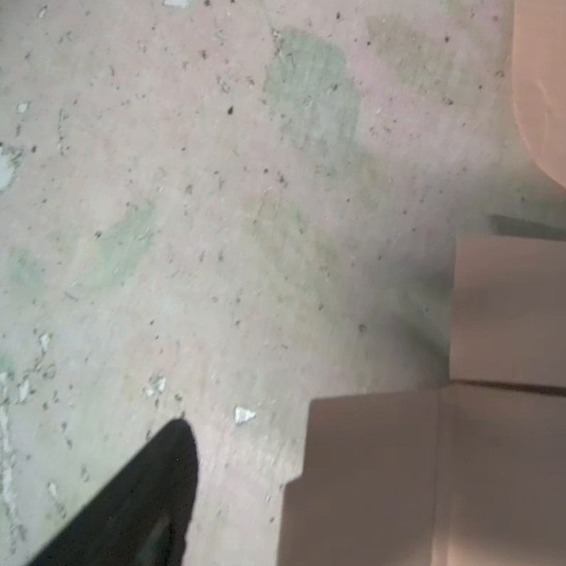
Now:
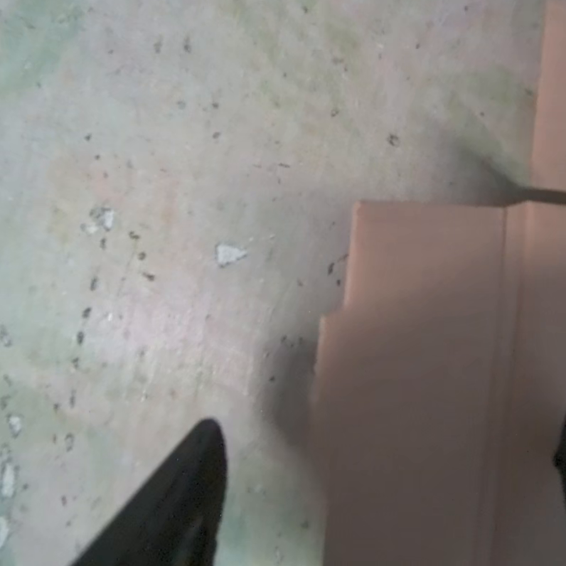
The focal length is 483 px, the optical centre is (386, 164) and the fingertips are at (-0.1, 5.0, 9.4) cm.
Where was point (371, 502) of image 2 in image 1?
out of view
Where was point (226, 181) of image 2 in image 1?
[243, 358]
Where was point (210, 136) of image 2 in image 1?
[233, 323]
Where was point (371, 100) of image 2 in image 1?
[346, 298]
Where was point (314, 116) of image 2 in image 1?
[306, 309]
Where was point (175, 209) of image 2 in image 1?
[207, 378]
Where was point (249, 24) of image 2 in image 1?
[263, 241]
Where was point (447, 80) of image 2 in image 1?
[401, 283]
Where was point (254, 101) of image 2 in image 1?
[265, 297]
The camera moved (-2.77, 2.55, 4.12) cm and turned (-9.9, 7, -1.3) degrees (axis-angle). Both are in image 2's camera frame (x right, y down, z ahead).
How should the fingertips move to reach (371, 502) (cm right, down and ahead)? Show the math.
In image 1: out of view, so can't triangulate
Depth by eye ≈ 8.8 cm
Right of the camera ≈ -0.3 cm
Down from the camera ≈ 5.8 cm
From the fingertips = (right, down, depth) - fingertips = (-0.3, 5.8, 8.8) - (-0.1, 5.0, 9.4) = (-0.2, 0.8, -0.6) cm
If I closed now, would that point be between the fingertips? yes
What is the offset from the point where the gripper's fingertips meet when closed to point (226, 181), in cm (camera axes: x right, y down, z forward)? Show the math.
In image 1: (243, 358)
Lens distortion: small, but non-square pixels can throw off triangulation
Depth by eye ≈ 11.1 cm
Right of the camera = (x - centre x) · depth / focal length = (226 - 386) · 11.1 / 483 = -3.7 cm
Down from the camera = (y - centre y) · depth / focal length = (181 - 164) · 11.1 / 483 = 0.4 cm
From the fingertips = (right, down, depth) - fingertips = (-3.7, 0.4, 11.1) - (-0.1, 5.0, 9.4) = (-3.6, -4.6, 1.7) cm
If I closed now, would that point be between the fingertips? no
